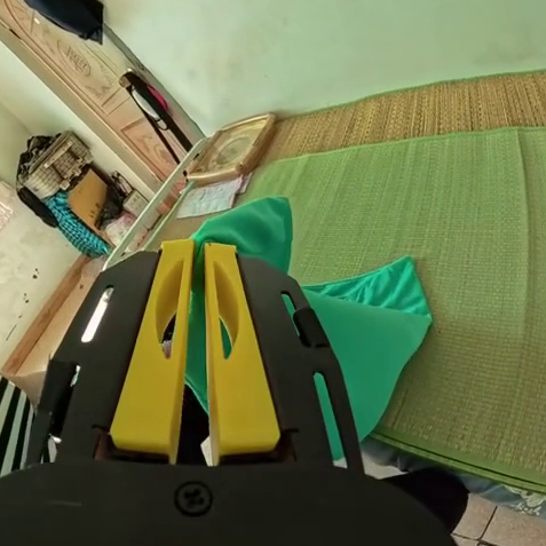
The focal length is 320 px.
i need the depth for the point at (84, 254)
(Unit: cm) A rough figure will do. 265
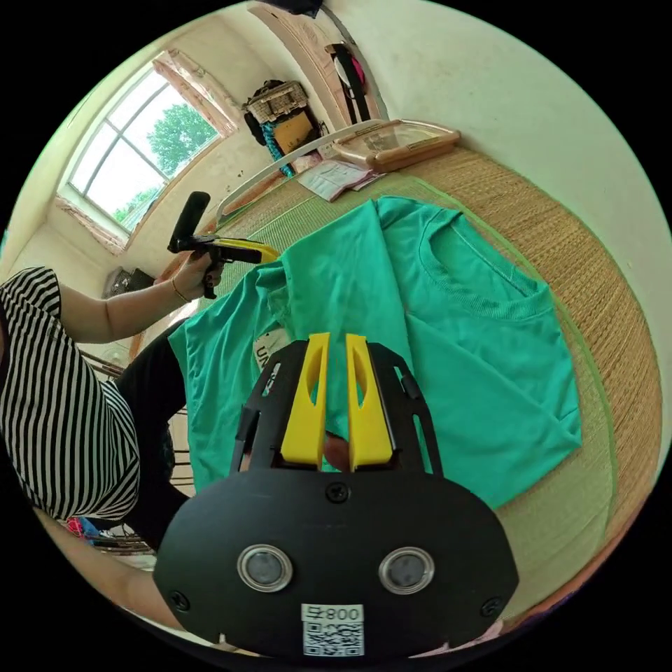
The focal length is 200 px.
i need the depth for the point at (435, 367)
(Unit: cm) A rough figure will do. 21
